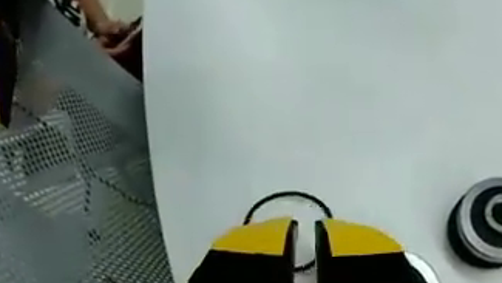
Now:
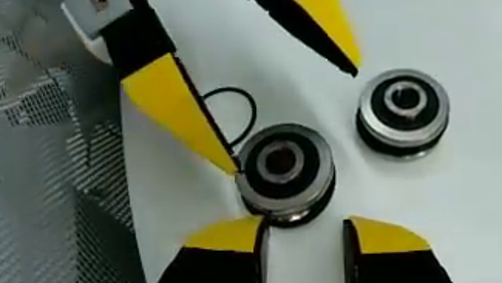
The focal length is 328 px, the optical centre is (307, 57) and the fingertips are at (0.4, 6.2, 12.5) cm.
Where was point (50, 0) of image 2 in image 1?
[50, 44]
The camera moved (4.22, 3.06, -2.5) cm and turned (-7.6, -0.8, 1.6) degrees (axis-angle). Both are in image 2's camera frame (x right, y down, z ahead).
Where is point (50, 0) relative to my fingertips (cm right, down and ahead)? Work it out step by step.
Match in image 1: (50, 44)
Lens distortion: too large to triangulate
Depth by eye ≈ 20.0 cm
Right of the camera ≈ -20.6 cm
Down from the camera ≈ -4.5 cm
Offset = (right, down, depth) - fingertips = (-20.6, -4.5, 20.0) - (0.4, 6.2, 12.5) = (-21.0, -10.7, 7.5) cm
Between the fingers? no
